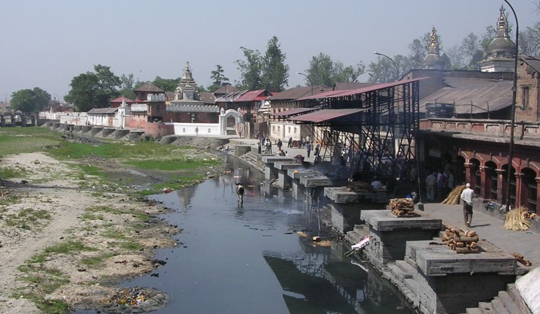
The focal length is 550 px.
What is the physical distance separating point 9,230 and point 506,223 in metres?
18.8

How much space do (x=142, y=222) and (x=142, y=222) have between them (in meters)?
0.14

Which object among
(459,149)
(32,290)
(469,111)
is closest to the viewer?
(32,290)

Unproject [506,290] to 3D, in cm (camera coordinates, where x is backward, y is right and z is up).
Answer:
(-1371, 593, -337)

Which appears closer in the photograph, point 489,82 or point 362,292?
point 362,292

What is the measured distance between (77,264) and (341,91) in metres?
21.4

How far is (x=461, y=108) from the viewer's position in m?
29.9

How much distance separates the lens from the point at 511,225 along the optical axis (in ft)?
59.0

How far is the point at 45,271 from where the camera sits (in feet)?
57.6

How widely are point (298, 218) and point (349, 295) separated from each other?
11268 mm

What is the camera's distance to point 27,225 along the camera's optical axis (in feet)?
76.1

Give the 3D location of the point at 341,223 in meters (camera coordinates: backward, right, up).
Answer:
(-24.23, 3.18, -2.97)

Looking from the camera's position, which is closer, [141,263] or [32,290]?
[32,290]

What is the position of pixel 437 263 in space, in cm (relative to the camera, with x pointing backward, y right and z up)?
(-1348, 414, -264)

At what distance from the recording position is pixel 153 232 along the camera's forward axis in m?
24.2

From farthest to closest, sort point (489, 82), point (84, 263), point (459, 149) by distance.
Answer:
point (489, 82) > point (459, 149) > point (84, 263)

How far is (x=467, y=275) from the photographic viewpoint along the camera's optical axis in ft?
45.1

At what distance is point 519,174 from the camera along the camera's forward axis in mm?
19359

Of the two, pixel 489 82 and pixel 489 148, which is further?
pixel 489 82

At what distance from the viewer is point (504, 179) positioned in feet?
67.6

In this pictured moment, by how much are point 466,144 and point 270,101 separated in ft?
187

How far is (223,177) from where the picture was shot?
45062 mm

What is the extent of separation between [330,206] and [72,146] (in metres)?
56.5
